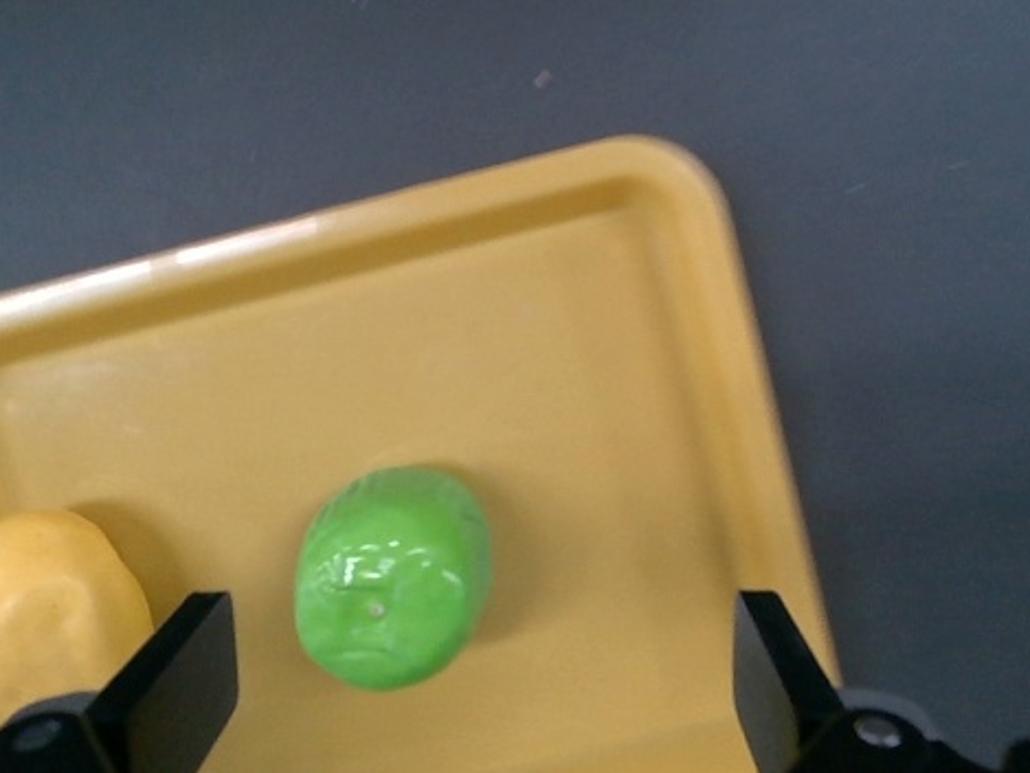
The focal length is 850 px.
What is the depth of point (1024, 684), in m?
0.351
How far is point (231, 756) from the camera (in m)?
0.347
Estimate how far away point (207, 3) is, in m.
0.337
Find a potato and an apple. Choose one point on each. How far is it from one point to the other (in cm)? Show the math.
Potato: at (47, 607), depth ≈ 29.3 cm
Apple: at (392, 574), depth ≈ 27.6 cm
Offset across the image ≈ 12.4 cm
Depth offset = 29.3 - 27.6 = 1.7 cm
Total distance = sqrt(offset across the image^2 + depth offset^2) = sqrt(12.4^2 + 1.7^2) = 12.5 cm
